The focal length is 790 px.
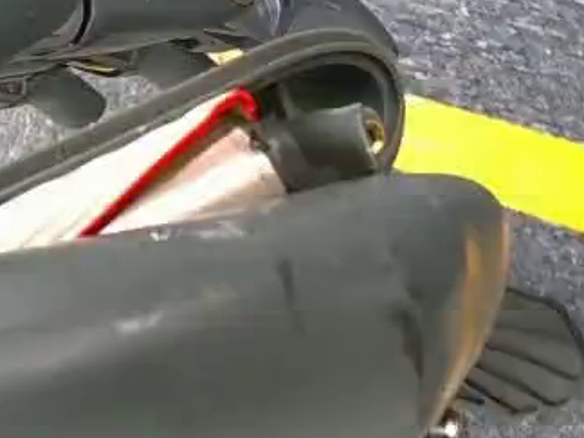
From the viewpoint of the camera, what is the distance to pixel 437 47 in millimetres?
685

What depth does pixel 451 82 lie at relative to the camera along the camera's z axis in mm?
683

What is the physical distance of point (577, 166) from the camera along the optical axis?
2.132 feet

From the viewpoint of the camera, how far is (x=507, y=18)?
0.66 m
